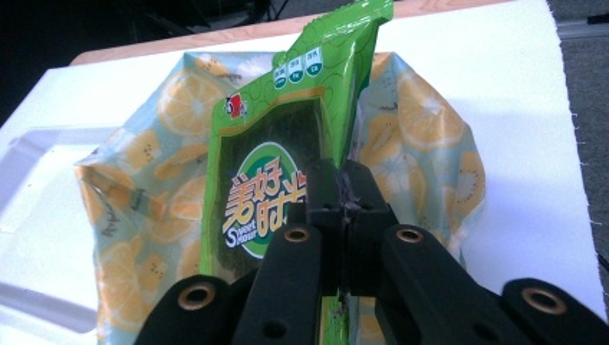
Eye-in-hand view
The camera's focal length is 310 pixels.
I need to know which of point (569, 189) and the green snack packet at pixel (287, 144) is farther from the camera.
Probably point (569, 189).

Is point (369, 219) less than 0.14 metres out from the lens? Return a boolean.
True

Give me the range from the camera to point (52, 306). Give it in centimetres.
I'd say 30.5 centimetres.

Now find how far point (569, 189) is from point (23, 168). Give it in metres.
Best guess: 0.607 metres.

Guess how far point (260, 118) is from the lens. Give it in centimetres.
Maybe 16.5 centimetres.

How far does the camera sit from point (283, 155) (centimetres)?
I'd say 14.3 centimetres.

